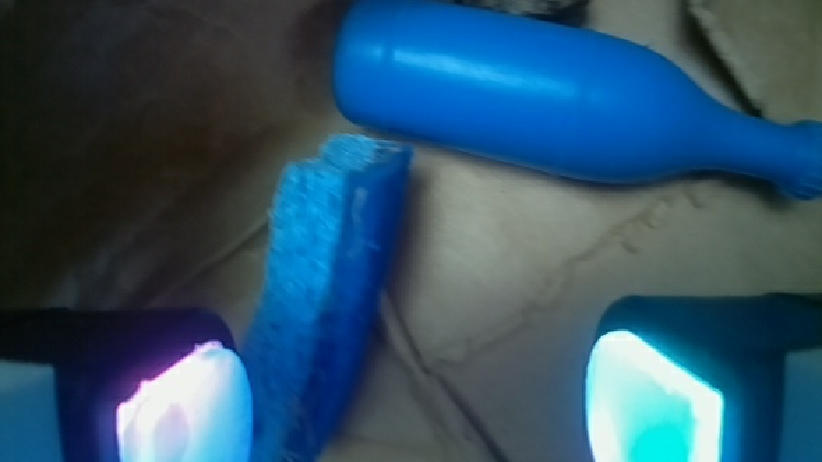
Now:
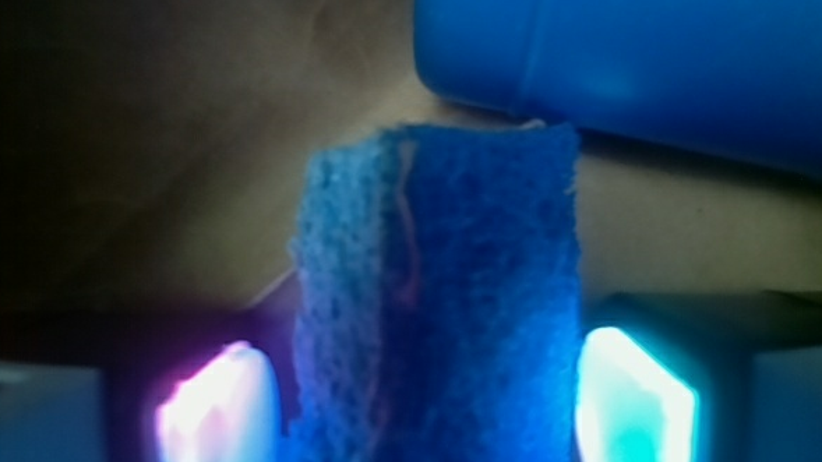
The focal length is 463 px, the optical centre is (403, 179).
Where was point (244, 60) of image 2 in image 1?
[257, 101]
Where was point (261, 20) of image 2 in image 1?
[266, 81]
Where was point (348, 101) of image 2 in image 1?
[313, 124]
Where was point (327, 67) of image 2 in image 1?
[302, 106]
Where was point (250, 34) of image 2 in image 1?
[260, 88]
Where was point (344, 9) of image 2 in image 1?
[311, 74]
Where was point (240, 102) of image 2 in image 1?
[254, 123]
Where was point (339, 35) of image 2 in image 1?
[309, 88]
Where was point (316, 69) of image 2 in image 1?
[295, 106]
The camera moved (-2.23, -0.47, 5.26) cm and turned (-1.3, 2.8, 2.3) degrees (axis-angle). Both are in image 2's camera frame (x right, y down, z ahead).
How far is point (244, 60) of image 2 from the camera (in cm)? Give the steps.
In image 1: (257, 101)
Lens distortion: small
Without the rotation = (257, 101) rotated by (1.3, -2.8, -2.3) degrees = (228, 95)
Disparity in y = 95 - 60 = 35 px
Pixels from centre = 95 - 179 = -84 px
Depth = (focal length * move down - pixels from centre * move ahead) / disparity = (463 * (-0.47) - (-84) * 5.26) / 35 = (-217.61 - (-441.84)) / 35 = 224.23 / 35 = 6.4 cm
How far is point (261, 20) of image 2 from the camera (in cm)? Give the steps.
In image 1: (266, 81)
Lens distortion: small
Without the rotation = (266, 81) rotated by (1.3, -2.8, -2.3) degrees = (236, 74)
Disparity in y = 74 - 20 = 54 px
Pixels from centre = 74 - 179 = -105 px
Depth = (focal length * move down - pixels from centre * move ahead) / disparity = (463 * (-0.47) - (-105) * 5.26) / 54 = (-217.61 - (-552.3)) / 54 = 334.69 / 54 = 6.2 cm
